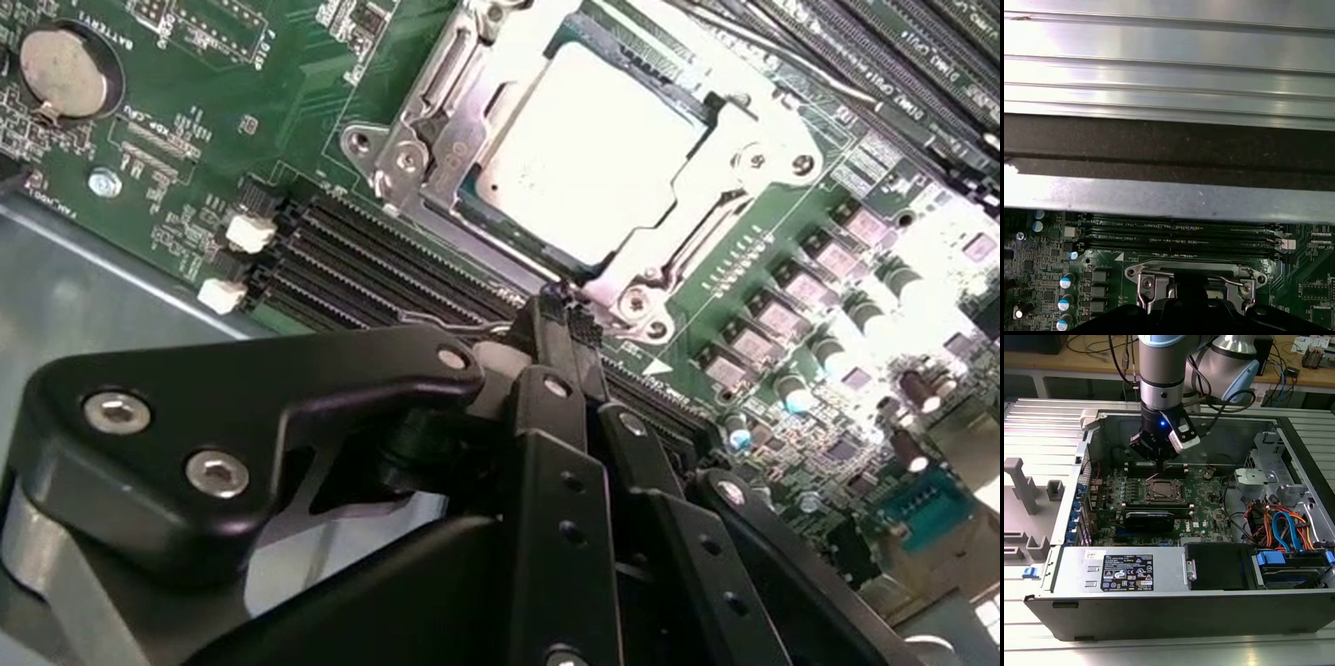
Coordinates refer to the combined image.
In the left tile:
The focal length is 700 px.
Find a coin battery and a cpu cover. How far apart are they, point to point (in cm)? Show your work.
Coin battery: pixel (67, 67), depth ≈ 16.1 cm
Cpu cover: pixel (419, 131), depth ≈ 16.6 cm
Gap in the image plane ≈ 8.3 cm
Depth gap = 16.6 - 16.1 = 0.5 cm
Distance = √(gap in the image plane² + depth gap²) = √(8.3² + 0.5²) = 8.3 cm
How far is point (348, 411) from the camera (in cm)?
9.3
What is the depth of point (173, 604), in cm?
6.7
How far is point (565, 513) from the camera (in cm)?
8.6
